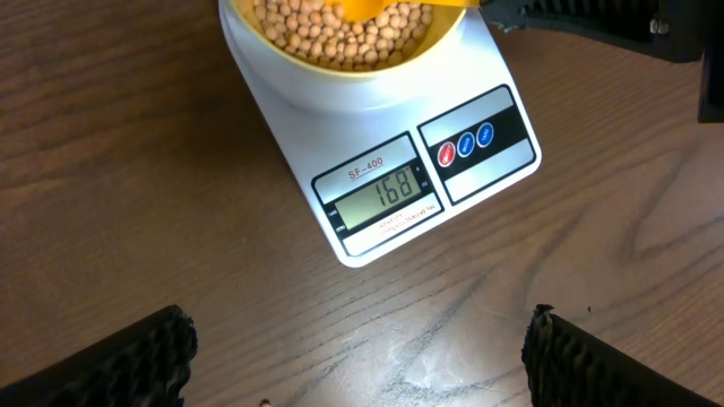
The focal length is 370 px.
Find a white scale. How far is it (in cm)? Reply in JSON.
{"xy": [481, 61], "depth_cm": 23.2}
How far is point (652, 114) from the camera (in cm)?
27.3
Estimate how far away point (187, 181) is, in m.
0.228
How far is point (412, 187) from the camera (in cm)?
22.8
